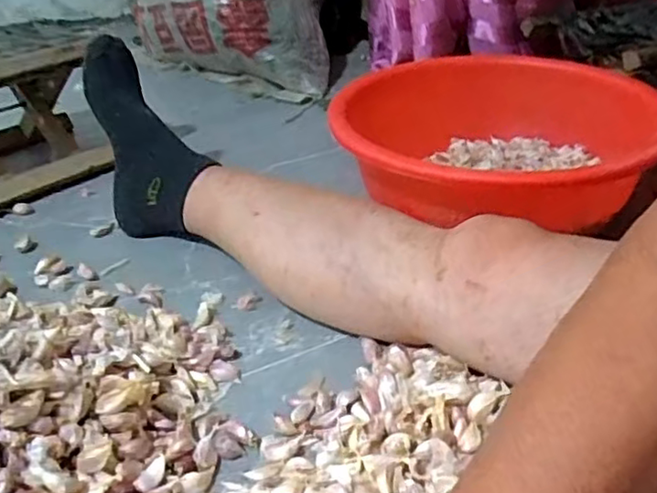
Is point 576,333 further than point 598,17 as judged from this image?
No

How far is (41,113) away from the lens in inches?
33.85

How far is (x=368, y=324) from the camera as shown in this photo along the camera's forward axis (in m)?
0.565

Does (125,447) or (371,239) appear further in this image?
(371,239)

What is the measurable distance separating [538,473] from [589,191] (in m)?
0.375

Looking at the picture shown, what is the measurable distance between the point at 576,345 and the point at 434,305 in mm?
208

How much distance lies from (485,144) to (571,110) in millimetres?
118

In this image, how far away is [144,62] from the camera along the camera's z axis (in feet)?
3.980

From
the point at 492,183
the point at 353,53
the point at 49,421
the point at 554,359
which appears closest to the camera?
the point at 554,359

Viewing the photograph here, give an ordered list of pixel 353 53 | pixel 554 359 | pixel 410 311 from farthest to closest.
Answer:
1. pixel 353 53
2. pixel 410 311
3. pixel 554 359

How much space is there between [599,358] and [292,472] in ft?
0.816

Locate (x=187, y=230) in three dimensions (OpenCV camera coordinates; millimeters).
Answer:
(-161, -18, 736)

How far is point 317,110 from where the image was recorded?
3.413 ft

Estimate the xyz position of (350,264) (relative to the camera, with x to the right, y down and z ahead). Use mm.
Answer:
(19, 16, 563)

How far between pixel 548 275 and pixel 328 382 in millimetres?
201

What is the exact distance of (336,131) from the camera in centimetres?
66.7

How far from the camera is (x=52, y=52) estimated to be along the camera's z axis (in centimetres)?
76.5

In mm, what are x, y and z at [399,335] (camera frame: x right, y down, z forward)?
(61, 77, 555)

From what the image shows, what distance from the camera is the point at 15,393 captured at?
43.8 cm

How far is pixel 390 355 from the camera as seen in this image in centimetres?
54.7

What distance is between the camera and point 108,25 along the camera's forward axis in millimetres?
1509

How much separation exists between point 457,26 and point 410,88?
0.244 meters

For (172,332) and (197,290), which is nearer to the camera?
(172,332)
